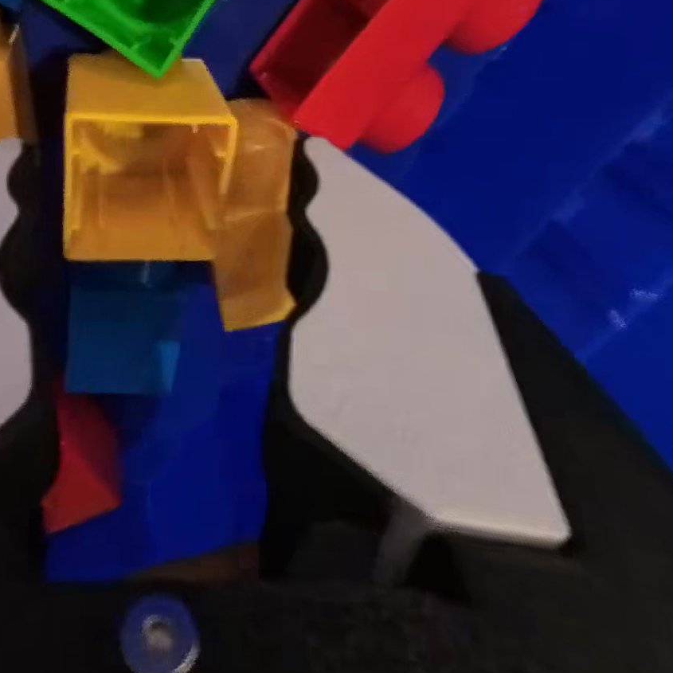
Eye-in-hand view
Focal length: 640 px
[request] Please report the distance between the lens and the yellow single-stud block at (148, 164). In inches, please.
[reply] 5.3 in
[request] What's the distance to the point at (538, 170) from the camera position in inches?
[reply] 6.7 in
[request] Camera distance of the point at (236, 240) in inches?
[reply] 6.3 in
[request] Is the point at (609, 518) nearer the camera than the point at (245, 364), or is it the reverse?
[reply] the point at (609, 518)
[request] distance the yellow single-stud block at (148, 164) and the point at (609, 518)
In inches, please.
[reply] 4.0 in
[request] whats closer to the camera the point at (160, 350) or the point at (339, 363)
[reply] the point at (339, 363)
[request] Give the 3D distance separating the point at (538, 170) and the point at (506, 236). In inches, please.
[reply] 0.7 in
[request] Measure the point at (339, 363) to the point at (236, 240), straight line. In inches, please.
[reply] 3.4 in
